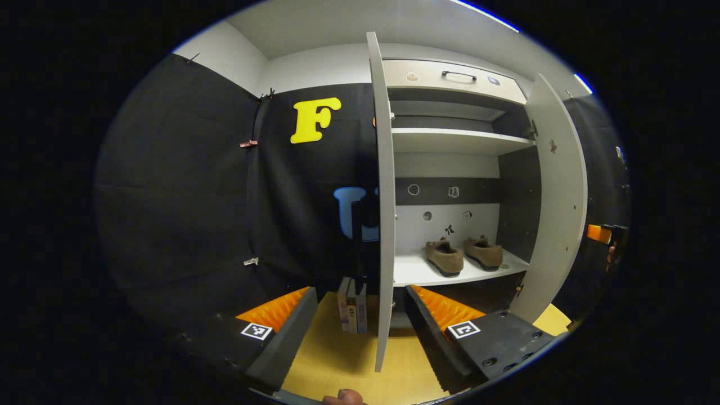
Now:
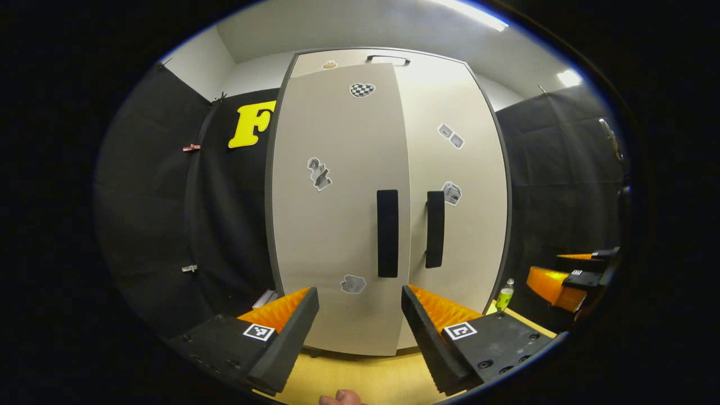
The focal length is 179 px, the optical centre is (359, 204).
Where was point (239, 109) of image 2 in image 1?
[296, 105]
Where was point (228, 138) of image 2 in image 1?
[288, 133]
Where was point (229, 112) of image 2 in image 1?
[284, 108]
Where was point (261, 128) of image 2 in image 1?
[323, 124]
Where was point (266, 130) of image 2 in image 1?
[330, 126]
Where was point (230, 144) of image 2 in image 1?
[293, 139]
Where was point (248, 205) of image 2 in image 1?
[316, 198]
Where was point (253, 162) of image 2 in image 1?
[321, 157]
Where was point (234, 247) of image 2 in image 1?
[300, 239]
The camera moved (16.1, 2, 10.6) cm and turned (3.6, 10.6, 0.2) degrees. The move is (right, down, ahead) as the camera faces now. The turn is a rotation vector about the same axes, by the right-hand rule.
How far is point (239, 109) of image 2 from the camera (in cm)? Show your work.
Same point in image 1: (296, 105)
Lens distortion: too large to triangulate
Depth by eye ≈ 75.8 cm
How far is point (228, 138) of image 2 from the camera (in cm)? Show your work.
Same point in image 1: (288, 133)
Lens distortion: too large to triangulate
Depth by eye ≈ 74.7 cm
